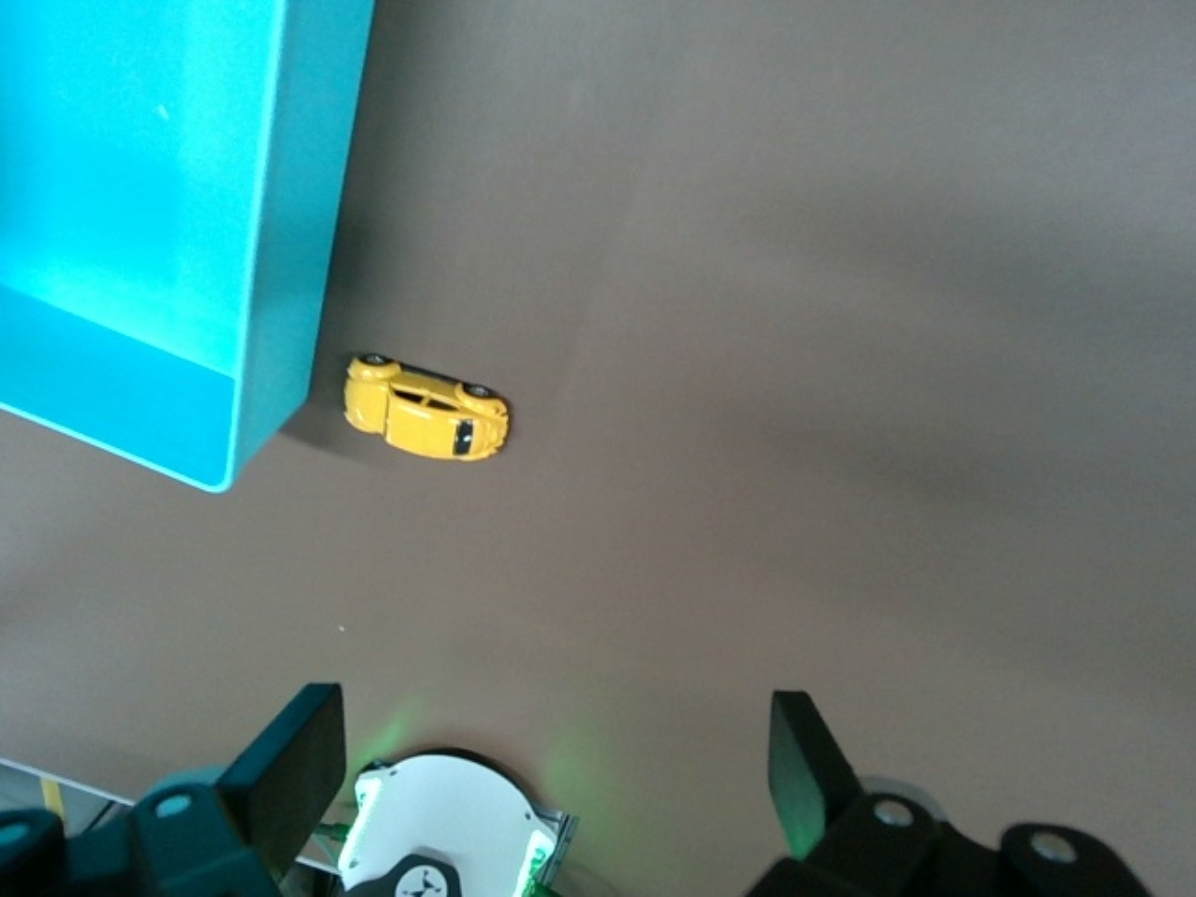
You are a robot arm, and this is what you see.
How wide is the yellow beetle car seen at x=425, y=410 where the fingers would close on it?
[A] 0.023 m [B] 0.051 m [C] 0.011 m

B

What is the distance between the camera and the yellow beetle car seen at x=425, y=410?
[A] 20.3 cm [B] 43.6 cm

B

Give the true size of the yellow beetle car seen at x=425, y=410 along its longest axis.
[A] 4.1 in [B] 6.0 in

A

